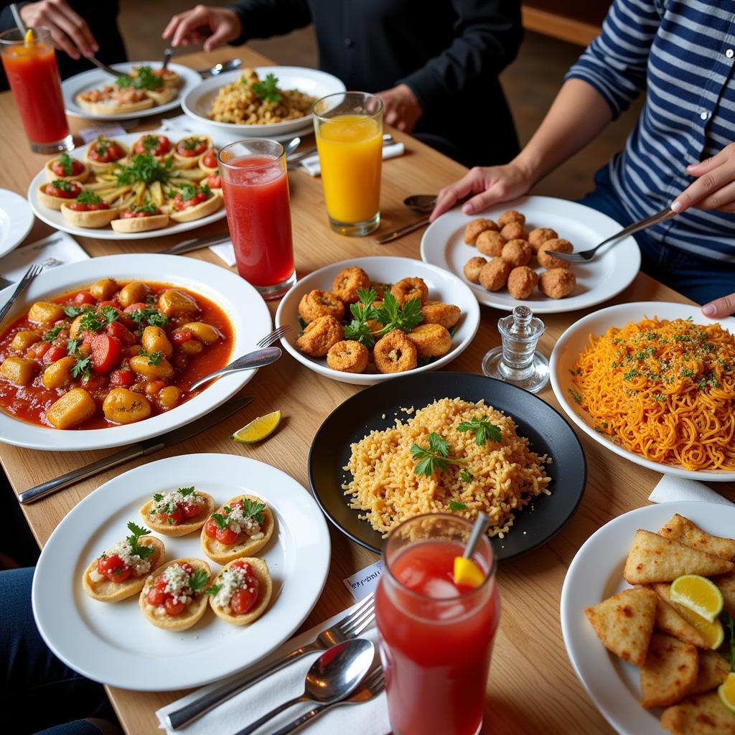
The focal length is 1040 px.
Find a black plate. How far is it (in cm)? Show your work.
Location: (423, 394)
Edge pixels: (313, 440), (584, 464)
Size in pixels = √((584 − 313)² + (464 − 440)²) = 272 px
True size ≈ 23.9 cm
Depth = focal length × true size / size in pixels = 1040 × 23.9 / 272 = 91.4 cm
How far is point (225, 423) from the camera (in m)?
0.966
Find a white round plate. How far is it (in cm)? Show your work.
Location: (124, 621)
Edge pixels: (38, 629), (325, 522)
Size in pixels = √((325 − 38)² + (629 − 522)²) = 306 px
True size ≈ 23.6 cm
Depth = focal length × true size / size in pixels = 1040 × 23.6 / 306 = 80.2 cm
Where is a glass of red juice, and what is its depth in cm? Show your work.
Location: (259, 213)
Edge pixels: (247, 141), (273, 297)
Size in pixels = √((273 − 247)² + (297 − 141)²) = 158 px
True size ≈ 16.5 cm
Depth = focal length × true size / size in pixels = 1040 × 16.5 / 158 = 108.6 cm
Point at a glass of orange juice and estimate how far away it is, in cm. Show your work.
Location: (349, 159)
Edge pixels: (347, 92), (354, 236)
Size in pixels = √((354 − 347)² + (236 − 92)²) = 144 px
True size ≈ 16.4 cm
Depth = focal length × true size / size in pixels = 1040 × 16.4 / 144 = 118.4 cm
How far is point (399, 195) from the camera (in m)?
1.295
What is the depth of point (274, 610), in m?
0.789
